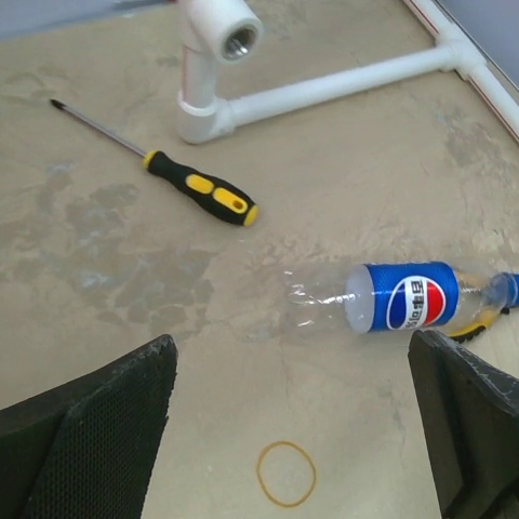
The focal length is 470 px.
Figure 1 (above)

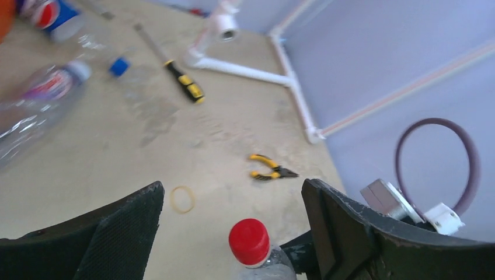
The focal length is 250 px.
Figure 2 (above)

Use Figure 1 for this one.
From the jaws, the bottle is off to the right as seen in the photo.
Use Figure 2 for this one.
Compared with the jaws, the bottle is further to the left in the image.
